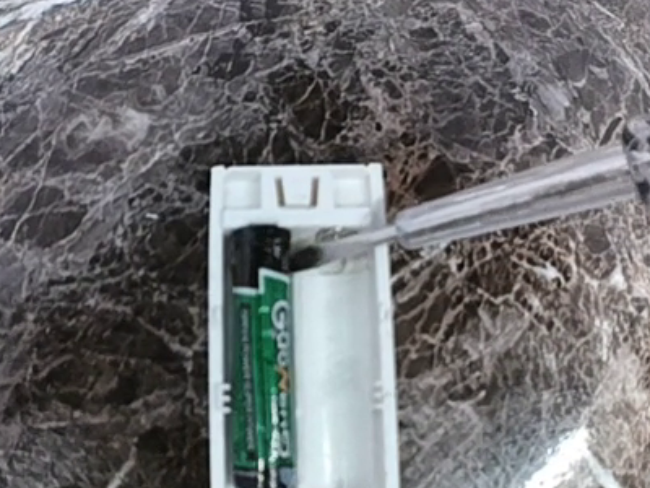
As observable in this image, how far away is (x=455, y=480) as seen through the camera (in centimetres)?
10.5

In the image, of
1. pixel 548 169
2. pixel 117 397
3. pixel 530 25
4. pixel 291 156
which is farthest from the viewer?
pixel 530 25

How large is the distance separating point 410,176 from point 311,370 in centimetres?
5.5

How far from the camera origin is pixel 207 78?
0.126 metres

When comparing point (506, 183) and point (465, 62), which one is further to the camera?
point (465, 62)

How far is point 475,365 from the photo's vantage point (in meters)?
0.114

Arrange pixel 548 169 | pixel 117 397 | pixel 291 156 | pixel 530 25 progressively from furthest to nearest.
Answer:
pixel 530 25 > pixel 291 156 > pixel 117 397 > pixel 548 169

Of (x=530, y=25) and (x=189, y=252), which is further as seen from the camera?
(x=530, y=25)

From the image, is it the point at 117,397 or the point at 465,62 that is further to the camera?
the point at 465,62

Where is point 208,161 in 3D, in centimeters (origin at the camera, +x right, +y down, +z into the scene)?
(-2.5, -1.8, 11.9)

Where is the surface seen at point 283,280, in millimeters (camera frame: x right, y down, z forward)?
(-6, 6, 86)

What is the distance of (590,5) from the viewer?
16.0 centimetres

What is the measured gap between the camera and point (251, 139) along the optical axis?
123 mm

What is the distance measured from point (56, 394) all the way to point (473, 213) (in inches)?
3.31

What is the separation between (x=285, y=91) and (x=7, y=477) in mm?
104

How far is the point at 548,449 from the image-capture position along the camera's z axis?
11.0cm

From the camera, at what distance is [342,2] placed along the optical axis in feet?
0.463

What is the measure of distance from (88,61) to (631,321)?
0.486 ft

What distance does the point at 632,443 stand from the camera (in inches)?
4.49

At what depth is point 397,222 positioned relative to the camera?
0.085 m

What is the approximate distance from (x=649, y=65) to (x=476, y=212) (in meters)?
0.129

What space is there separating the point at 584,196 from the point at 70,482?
10.2 centimetres

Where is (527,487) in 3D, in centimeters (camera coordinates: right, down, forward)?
(4.4, 5.1, 10.7)
